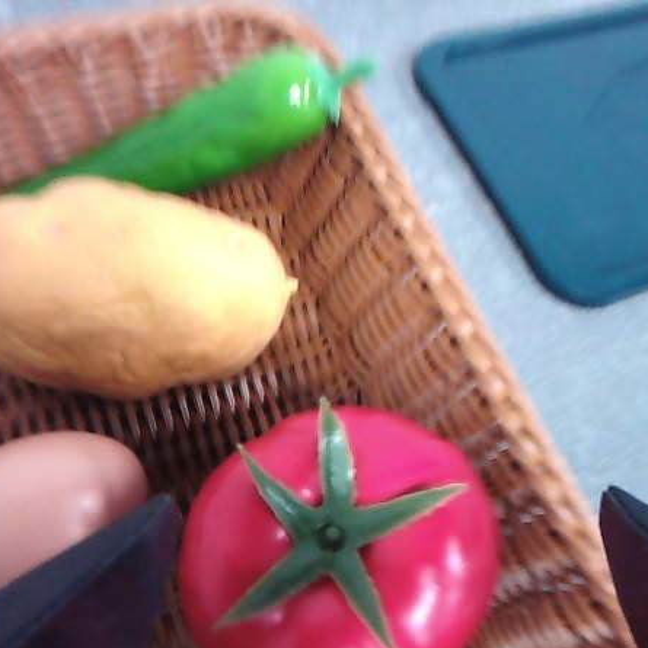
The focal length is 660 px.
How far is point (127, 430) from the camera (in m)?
0.223
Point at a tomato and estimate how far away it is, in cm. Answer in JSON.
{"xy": [340, 554], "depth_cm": 15.0}
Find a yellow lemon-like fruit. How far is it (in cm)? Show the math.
Position in the image: (120, 284)
Endpoints: (100, 394), (141, 188)
Apparent size = sqrt((141 - 100)**2 + (394 - 188)**2) = 210 px
Physical size ~ 6.2 cm
Depth = focal length * physical size / apparent size = 660 * 6.2 / 210 = 19.5 cm
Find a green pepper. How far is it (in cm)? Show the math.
Position in the image: (198, 134)
Endpoints: (176, 104), (216, 178)
Apparent size = sqrt((216 - 176)**2 + (178 - 104)**2) = 84 px
Physical size ~ 2.7 cm
Depth = focal length * physical size / apparent size = 660 * 2.7 / 84 = 21.2 cm
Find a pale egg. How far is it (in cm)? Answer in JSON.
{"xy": [24, 507], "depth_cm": 17.0}
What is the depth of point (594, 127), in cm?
33.4
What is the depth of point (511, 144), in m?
0.318
